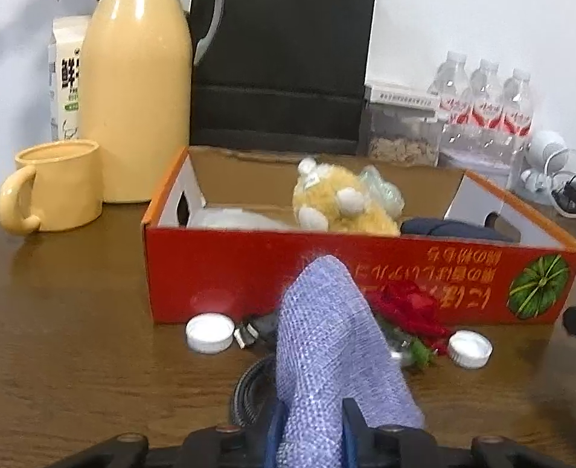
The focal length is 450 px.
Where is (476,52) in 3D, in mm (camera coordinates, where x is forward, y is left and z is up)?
(692, -319, 326)

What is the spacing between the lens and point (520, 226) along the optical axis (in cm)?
39.1

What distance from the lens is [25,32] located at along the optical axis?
0.651m

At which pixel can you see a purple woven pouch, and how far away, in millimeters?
(328, 352), 145 millimeters

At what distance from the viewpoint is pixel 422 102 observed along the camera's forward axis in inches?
22.74

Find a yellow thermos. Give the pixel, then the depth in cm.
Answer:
(135,74), 45.7 cm

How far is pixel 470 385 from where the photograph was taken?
0.836 ft

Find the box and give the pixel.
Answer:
[361, 278]

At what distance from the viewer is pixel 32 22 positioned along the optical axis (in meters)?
0.647

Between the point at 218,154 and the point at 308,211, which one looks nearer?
the point at 308,211

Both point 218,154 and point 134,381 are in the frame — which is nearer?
point 134,381

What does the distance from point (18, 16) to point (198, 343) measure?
74.0 centimetres

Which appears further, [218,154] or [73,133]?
[73,133]

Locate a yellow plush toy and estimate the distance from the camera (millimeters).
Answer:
[345, 201], 312 millimeters

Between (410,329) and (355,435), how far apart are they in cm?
15.7

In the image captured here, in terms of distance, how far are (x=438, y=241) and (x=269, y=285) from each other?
0.113m

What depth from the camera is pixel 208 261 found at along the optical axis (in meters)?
0.273

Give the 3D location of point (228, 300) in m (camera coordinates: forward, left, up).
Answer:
(0.286, 0.038, -0.042)

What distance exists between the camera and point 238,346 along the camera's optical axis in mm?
275

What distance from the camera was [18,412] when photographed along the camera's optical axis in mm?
202

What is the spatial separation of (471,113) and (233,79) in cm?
38.2

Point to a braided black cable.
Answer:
(253, 386)
